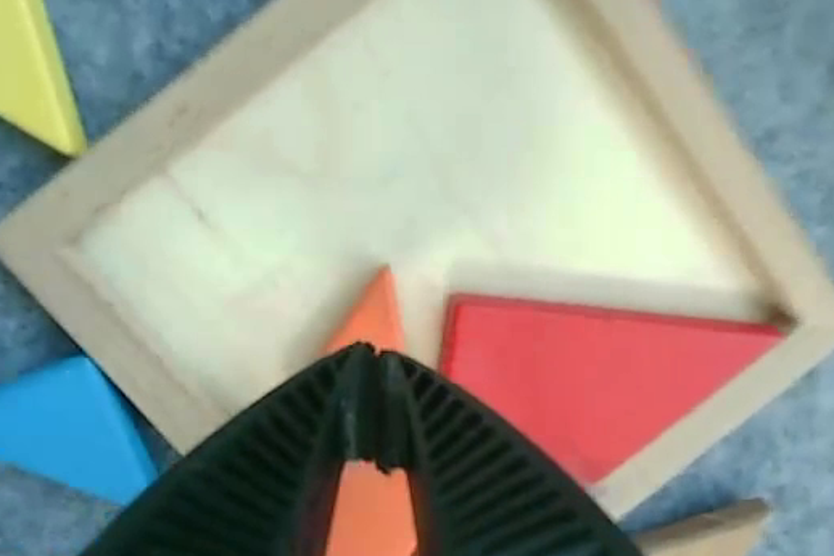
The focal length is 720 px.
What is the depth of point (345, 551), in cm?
14.4
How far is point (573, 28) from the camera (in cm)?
13.9
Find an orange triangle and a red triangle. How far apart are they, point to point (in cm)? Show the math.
Orange triangle: pixel (369, 547), depth ≈ 14.4 cm
Red triangle: pixel (591, 381), depth ≈ 14.3 cm
Gap in the image plane ≈ 5.5 cm
Depth gap = 14.4 - 14.3 = 0.1 cm
Straight-line distance = √(gap in the image plane² + depth gap²) = √(5.5² + 0.1²) = 5.5 cm
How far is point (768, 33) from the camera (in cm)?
14.6
